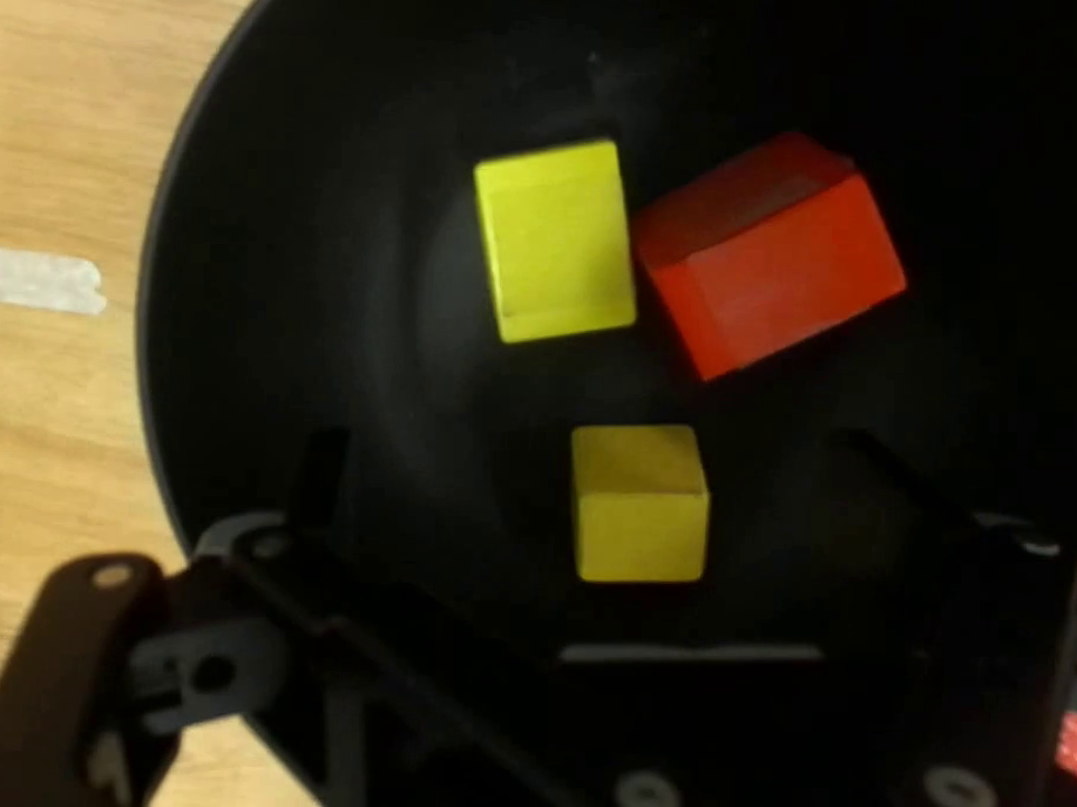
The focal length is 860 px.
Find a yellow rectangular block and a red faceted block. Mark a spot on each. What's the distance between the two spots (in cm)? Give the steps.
Yellow rectangular block: at (560, 243), depth ≈ 17.0 cm
Red faceted block: at (770, 260), depth ≈ 15.7 cm
Difference across the image ≈ 3.7 cm
Depth difference = 17.0 − 15.7 = 1.3 cm
Straight-line distance = √(difference across the image² + depth difference²) = √(3.7² + 1.3²) = 3.9 cm
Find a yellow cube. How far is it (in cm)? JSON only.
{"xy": [639, 508], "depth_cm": 18.0}
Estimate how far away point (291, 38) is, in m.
0.135
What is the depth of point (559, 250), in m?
0.170
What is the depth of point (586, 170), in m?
0.166
